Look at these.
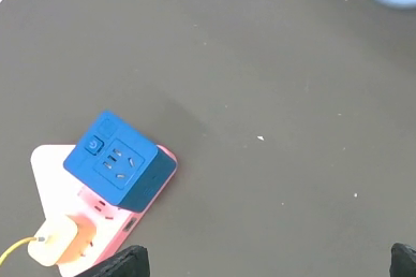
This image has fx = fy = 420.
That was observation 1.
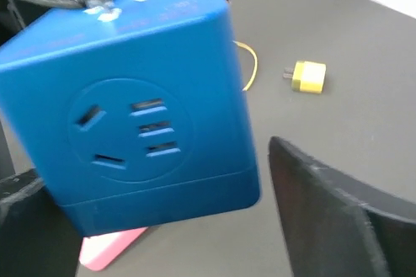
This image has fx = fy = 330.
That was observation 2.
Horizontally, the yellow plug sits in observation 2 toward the right.
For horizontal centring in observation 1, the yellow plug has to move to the right.
